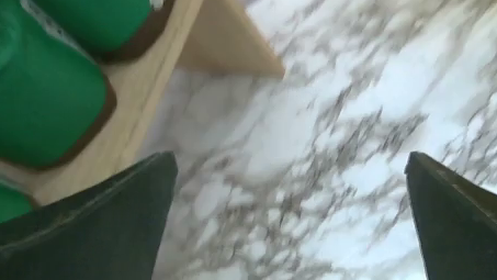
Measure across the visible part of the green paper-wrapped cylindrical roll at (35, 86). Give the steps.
True size ≈ 13.1 cm
Edges: (35, 7), (35, 167)
Size in pixels = 167 − 7 = 160 px
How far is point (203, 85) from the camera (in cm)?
65.2
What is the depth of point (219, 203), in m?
0.553
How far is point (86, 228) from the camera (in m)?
0.092
